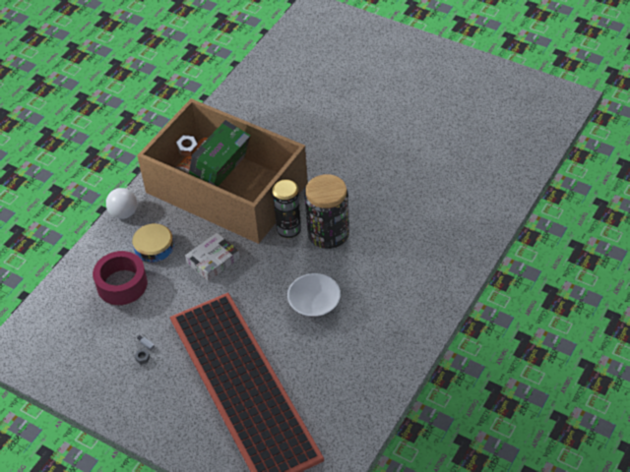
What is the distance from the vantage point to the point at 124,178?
11.944 feet

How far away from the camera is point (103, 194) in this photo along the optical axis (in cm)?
360.3

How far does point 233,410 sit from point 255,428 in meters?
0.058

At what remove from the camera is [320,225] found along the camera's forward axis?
2.465m

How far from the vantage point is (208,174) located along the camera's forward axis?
8.285ft

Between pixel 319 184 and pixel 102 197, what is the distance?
131.6cm

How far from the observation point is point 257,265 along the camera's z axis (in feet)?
8.228

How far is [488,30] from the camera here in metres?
3.998

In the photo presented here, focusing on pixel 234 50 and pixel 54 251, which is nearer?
pixel 54 251

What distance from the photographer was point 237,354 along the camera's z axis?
2349mm

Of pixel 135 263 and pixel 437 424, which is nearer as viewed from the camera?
pixel 135 263

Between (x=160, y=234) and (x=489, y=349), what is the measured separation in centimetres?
107.3

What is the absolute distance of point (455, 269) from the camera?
2477 mm

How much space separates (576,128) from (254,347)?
927 millimetres

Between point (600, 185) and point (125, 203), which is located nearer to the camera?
point (125, 203)

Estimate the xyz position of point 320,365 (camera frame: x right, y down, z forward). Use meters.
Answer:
(0.011, 0.253, 2.341)

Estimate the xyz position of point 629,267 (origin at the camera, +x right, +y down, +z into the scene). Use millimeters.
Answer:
(877, 89, 3339)

